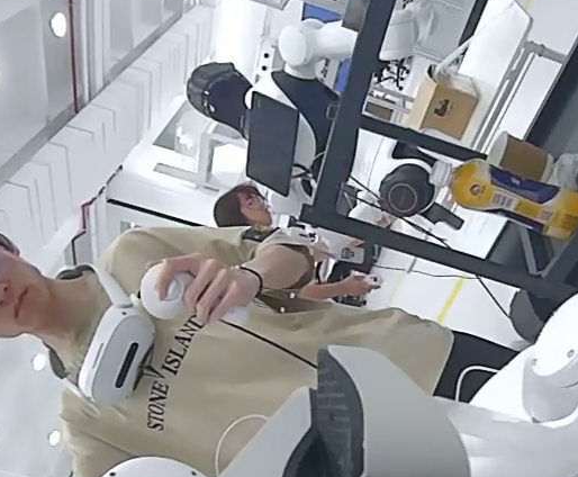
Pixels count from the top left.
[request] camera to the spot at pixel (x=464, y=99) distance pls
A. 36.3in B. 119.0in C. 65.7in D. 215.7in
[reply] C.
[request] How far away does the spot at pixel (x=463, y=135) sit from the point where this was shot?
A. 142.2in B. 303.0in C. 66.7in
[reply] C.
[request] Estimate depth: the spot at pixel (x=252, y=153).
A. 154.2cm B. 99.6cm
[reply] A.
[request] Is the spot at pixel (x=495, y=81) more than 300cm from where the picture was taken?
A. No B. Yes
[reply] A.
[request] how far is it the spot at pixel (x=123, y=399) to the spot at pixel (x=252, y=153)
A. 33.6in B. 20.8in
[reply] A.
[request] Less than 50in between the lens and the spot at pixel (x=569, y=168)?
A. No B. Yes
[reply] B.
